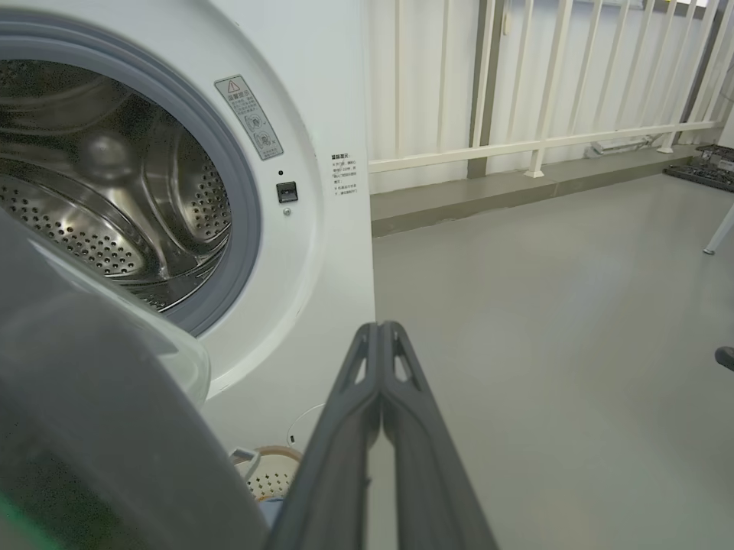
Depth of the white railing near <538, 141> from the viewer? About 156 centimeters.
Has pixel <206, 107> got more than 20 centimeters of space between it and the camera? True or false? True.
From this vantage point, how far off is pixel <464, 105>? About 146 centimeters.
